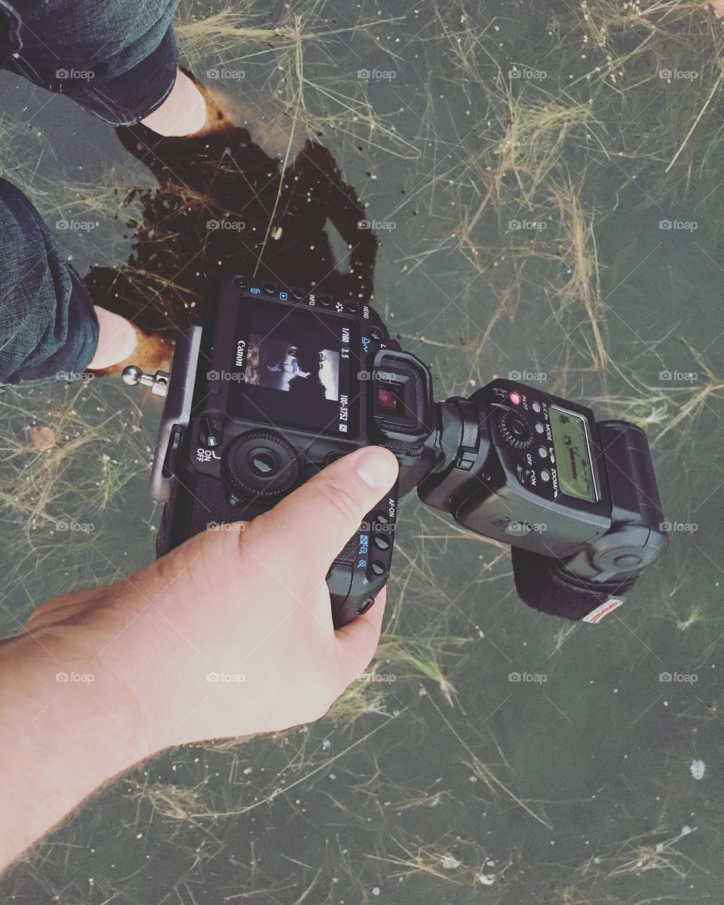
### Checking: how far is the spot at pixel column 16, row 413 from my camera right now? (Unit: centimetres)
~66.7 cm

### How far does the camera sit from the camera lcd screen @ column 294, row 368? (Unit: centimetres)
~49.5 cm

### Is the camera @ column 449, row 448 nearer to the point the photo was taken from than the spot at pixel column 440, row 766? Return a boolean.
true

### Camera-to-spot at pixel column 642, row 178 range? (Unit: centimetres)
~72.2 cm

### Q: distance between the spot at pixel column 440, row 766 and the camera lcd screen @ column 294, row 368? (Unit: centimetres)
~30.5 cm

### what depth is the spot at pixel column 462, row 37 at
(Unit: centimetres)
~71.1 cm

